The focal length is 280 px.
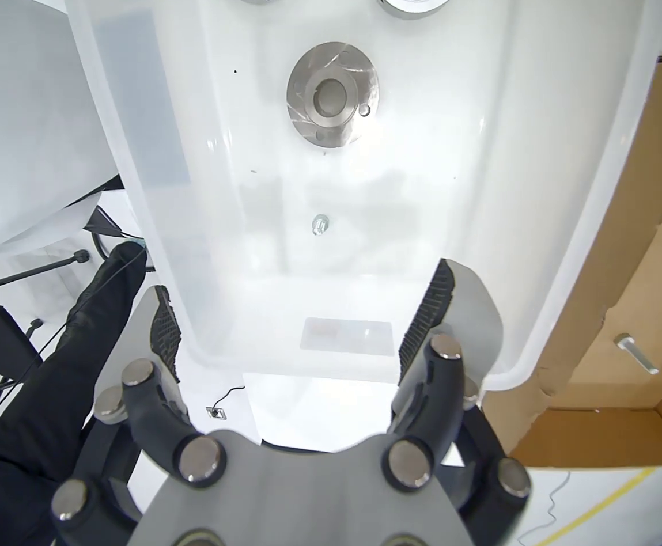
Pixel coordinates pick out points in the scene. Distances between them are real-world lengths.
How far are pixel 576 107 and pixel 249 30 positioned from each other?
0.20m

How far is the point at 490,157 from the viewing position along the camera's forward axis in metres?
0.18

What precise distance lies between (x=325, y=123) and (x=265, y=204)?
0.261 ft

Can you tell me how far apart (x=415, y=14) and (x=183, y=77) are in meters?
0.14

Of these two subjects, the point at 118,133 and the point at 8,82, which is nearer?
the point at 118,133

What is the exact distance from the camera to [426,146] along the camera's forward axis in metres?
0.18

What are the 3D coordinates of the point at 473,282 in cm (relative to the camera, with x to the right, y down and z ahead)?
(5.1, 0.4, 10.3)

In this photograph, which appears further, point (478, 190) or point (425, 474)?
point (478, 190)

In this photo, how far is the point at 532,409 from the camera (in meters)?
0.23

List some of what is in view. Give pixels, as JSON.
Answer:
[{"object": "boxed bolt", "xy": [635, 352]}]

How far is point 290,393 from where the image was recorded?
0.34 m

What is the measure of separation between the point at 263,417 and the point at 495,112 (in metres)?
0.41

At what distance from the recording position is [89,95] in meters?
0.21

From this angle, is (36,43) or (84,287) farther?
(84,287)

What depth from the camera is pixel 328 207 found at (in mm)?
209

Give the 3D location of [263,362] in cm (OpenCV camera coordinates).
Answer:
(-4.4, 5.7, 16.9)

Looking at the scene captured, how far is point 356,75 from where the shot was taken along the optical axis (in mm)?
158

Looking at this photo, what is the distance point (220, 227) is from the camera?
0.22 m
